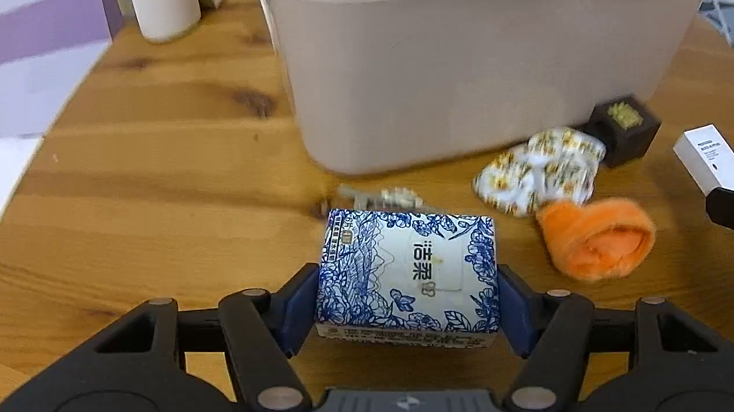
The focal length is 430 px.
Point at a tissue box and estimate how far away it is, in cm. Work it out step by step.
Location: (412, 278)
Endpoints: (406, 343), (413, 212)
Span in pixels = √((413 − 406)² + (343 − 212)²) = 131 px
Physical span ≈ 4.5 cm
Depth = focal length × physical span / span in pixels = 430 × 4.5 / 131 = 14.8 cm
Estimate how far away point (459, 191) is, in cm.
24.6
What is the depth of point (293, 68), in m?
0.191
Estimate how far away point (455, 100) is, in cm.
21.4
